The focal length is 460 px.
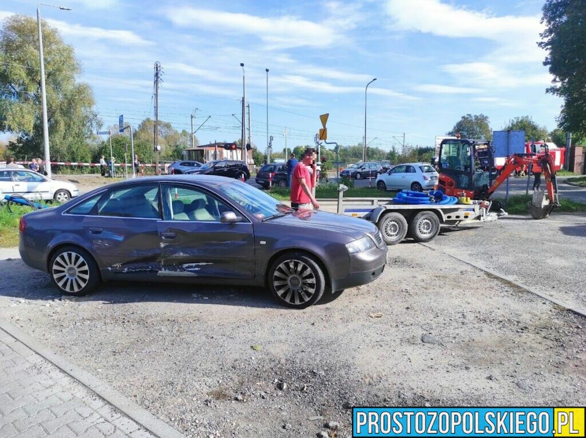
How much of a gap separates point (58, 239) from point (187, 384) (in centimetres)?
315

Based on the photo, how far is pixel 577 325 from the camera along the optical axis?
4.82 m

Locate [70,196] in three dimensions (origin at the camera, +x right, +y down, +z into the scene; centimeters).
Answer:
(-863, -86, 1777)

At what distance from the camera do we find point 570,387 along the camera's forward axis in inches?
138

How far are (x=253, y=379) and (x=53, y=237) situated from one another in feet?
11.7

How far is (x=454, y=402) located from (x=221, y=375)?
5.99 feet

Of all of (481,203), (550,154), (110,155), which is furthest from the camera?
(110,155)

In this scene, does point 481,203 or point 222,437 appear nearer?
point 222,437

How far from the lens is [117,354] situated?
13.8 feet

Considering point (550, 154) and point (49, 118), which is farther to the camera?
point (49, 118)

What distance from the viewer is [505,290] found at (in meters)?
6.10

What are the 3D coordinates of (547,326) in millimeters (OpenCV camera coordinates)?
(2662, 1129, 4789)

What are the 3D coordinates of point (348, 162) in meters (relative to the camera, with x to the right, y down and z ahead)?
(8.68, -8.77, 71.19)

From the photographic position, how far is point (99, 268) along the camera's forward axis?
5.74 meters

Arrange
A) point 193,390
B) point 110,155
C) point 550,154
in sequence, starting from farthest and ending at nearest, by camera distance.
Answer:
point 110,155 → point 550,154 → point 193,390

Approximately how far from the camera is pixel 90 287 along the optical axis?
5781mm

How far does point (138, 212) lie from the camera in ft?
18.7

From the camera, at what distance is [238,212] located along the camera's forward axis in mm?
5465

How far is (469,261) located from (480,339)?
3570 mm

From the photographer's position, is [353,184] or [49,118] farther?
[49,118]

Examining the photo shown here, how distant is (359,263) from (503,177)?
9.68m

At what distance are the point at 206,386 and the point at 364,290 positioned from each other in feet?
9.52

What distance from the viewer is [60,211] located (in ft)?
19.4
